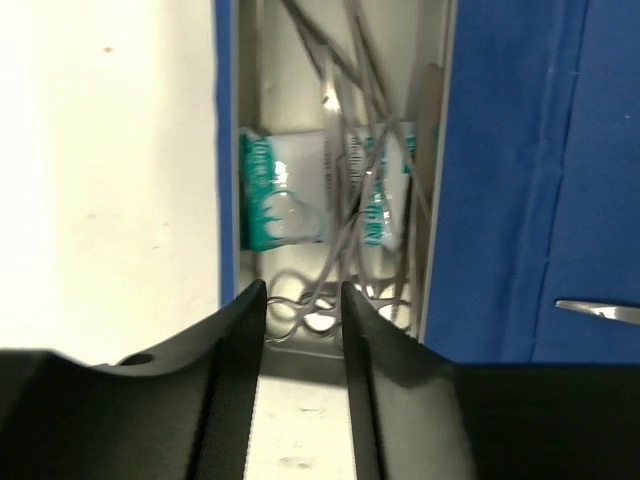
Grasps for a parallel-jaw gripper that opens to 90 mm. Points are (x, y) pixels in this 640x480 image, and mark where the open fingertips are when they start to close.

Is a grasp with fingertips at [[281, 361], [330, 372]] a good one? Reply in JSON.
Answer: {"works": false, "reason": "too_narrow"}

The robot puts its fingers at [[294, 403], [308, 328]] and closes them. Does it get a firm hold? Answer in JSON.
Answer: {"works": true}

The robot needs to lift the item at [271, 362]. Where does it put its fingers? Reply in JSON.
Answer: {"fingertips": [[304, 392], [307, 340]]}

